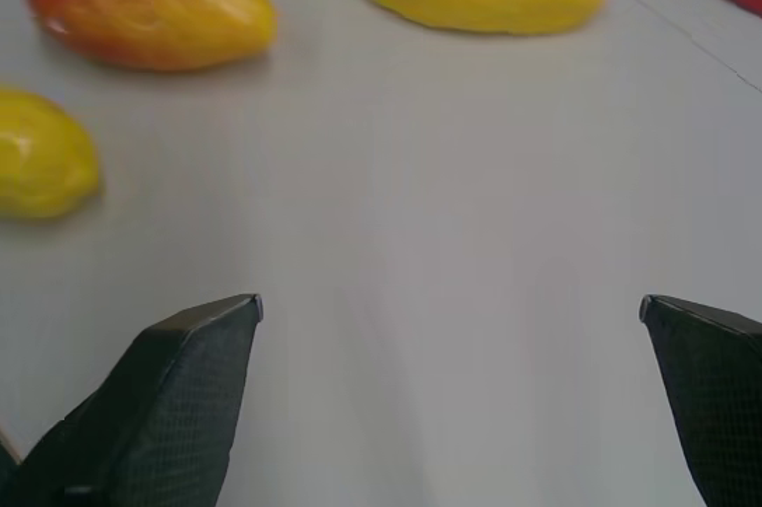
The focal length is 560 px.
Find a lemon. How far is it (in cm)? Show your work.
Position in the image: (27, 154)
Edges: (37, 94), (37, 219)
Span in pixels = 219 − 94 = 125 px
Actual span ≈ 4.5 cm
Depth = focal length × actual span / span in pixels = 560 × 4.5 / 125 = 20.2 cm
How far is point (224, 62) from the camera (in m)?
0.257
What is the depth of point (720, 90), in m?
0.344
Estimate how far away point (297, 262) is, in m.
0.224
